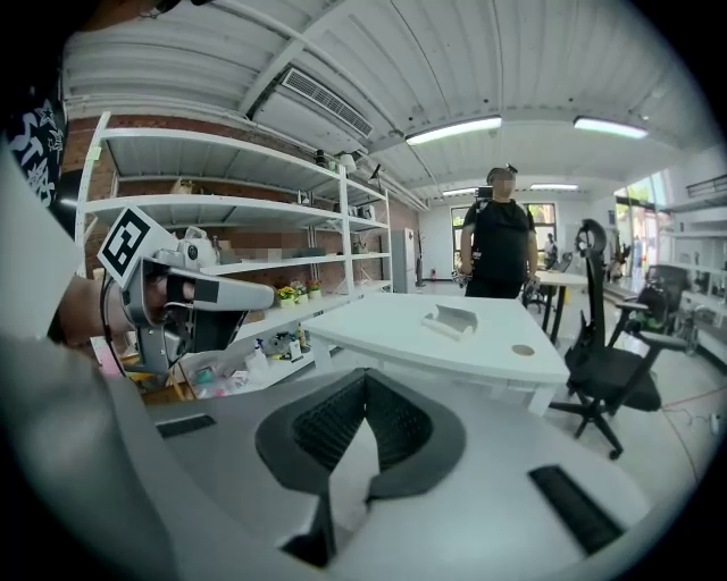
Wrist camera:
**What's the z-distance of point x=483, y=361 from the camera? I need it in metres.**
About 0.317 metres

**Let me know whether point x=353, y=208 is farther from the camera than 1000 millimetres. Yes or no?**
Yes

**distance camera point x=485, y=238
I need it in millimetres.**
About 1125 millimetres

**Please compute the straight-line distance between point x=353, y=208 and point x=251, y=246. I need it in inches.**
About 54.7 inches

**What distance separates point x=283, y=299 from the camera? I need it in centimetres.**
About 141.8 centimetres

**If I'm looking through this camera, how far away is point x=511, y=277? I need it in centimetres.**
About 103.2 centimetres

